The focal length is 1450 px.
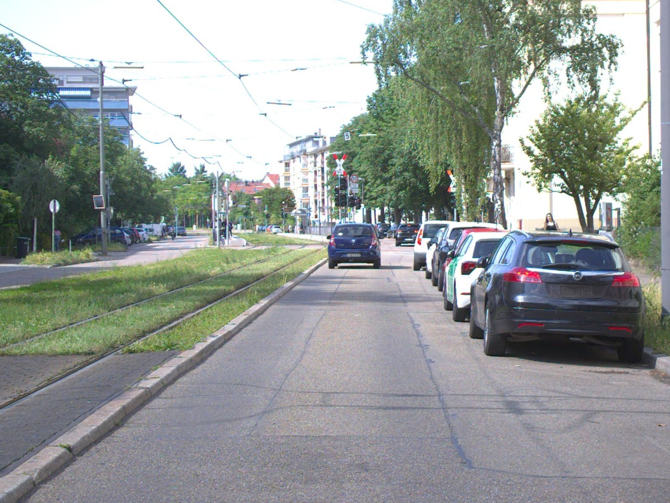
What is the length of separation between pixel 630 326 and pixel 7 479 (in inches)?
359

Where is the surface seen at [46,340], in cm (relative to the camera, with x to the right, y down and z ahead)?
(-347, 106, 1745)

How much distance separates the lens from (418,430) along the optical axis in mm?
10812

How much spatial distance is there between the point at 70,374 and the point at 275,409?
332 centimetres

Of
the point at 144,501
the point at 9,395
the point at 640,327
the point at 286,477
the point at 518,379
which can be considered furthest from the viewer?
the point at 640,327

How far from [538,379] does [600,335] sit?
2809mm

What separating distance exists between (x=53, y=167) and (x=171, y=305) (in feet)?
191

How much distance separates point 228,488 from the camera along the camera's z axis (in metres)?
8.44

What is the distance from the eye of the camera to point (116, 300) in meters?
25.6

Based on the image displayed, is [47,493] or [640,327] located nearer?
[47,493]

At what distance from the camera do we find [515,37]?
41.9m

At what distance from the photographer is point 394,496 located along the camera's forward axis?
8.16m

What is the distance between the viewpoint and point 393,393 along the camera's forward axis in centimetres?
1285

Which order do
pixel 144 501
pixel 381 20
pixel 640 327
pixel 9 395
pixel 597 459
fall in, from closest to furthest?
pixel 144 501 < pixel 597 459 < pixel 9 395 < pixel 640 327 < pixel 381 20

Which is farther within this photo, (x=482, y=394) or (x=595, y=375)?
(x=595, y=375)

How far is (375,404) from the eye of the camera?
1207cm

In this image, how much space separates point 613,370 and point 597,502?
293 inches

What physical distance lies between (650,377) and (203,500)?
8.10m

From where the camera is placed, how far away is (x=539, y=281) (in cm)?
1604

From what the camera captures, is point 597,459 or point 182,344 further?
point 182,344

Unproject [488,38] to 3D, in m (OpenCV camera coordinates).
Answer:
(4.68, -6.46, 44.07)

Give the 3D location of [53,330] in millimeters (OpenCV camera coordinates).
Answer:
(-3624, 1005, 18650)

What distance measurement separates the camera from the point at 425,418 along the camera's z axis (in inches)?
451
